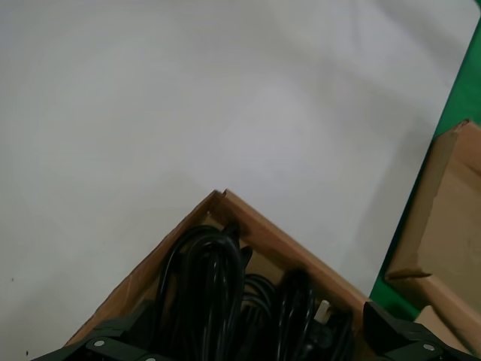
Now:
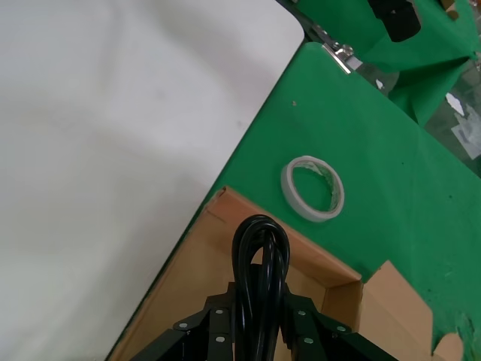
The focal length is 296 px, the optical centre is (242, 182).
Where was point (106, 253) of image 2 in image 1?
[386, 157]
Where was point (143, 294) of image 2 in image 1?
[411, 187]
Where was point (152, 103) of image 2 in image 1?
[388, 64]
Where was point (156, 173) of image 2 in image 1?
[401, 112]
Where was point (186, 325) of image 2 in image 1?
on the gripper
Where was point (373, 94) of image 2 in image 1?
out of view
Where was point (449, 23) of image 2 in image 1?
out of view
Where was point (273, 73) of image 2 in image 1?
[462, 45]
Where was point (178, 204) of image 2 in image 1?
[418, 135]
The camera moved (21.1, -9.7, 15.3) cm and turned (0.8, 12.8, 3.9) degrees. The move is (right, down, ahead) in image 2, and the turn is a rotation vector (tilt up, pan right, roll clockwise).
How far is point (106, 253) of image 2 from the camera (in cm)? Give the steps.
Same point in image 1: (386, 157)
Lens distortion: small
With the camera's turn undone = (386, 157) rotated by (-0.8, -12.8, -3.9) degrees = (309, 156)
Disparity in x = 309 - 106 = 203 px
Pixels from centre = 309 - 242 = 67 px
Depth = (focal length * move right - pixels from centre * move ahead) / disparity = (296 * 21.1 - 67 * 15.3) / 203 = (6245.6 - 1025.1) / 203 = 5220.5 / 203 = 25.7 cm
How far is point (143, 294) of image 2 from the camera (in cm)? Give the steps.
Same point in image 1: (411, 187)
Lens distortion: small
With the camera's turn undone = (411, 187) rotated by (-0.8, -12.8, -3.9) degrees = (332, 182)
Disparity in x = 332 - 143 = 189 px
Pixels from centre = 332 - 242 = 90 px
Depth = (focal length * move right - pixels from centre * move ahead) / disparity = (296 * 21.1 - 90 * 15.3) / 189 = (6245.6 - 1377) / 189 = 4868.6 / 189 = 25.8 cm
